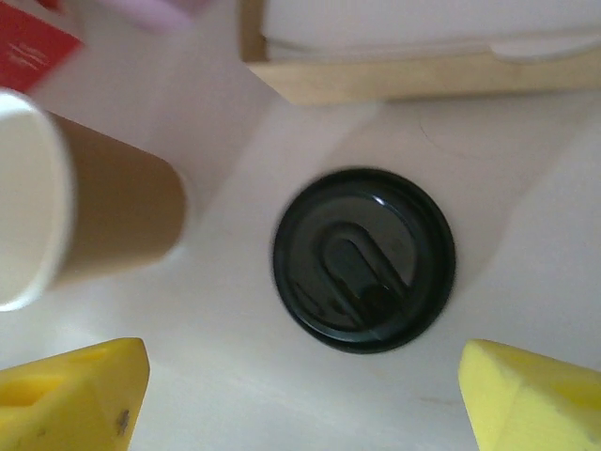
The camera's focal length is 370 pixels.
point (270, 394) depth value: 199 millimeters
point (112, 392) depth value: 79 millimeters
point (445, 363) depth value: 167 millimeters
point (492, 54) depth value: 119 millimeters
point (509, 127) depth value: 158 millimeters
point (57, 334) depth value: 266 millimeters
